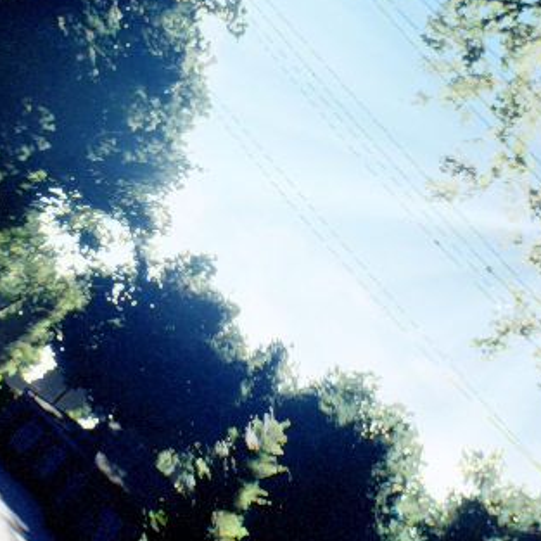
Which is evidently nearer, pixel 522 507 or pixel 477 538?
pixel 477 538

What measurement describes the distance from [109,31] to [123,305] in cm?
3267

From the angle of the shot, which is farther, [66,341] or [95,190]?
[66,341]

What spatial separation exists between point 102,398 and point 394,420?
28506 millimetres

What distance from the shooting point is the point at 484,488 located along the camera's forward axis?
234ft

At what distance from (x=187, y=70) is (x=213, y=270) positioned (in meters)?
23.5

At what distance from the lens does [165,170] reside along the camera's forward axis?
163 ft

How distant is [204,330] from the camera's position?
56771 mm

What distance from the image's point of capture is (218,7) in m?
39.4

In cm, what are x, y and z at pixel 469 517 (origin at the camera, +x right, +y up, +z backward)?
(2294, -2771, -6738)

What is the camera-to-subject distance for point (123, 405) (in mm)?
58296

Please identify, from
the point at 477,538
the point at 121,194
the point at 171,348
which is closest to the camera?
the point at 121,194

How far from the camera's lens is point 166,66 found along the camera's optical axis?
144 ft

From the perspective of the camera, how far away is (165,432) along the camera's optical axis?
203ft

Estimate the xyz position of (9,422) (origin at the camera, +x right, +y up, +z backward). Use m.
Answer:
(-15.28, -8.61, -34.58)

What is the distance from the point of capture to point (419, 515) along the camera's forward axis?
47779 millimetres

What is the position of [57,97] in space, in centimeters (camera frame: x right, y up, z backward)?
(-1561, 1289, -3976)

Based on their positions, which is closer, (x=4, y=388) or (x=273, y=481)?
(x=273, y=481)

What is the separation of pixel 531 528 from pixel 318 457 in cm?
4024

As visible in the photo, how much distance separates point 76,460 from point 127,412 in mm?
24100

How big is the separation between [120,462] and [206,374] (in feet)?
65.9

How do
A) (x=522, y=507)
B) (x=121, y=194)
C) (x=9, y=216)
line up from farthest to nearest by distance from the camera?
1. (x=522, y=507)
2. (x=121, y=194)
3. (x=9, y=216)

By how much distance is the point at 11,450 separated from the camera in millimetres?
34469
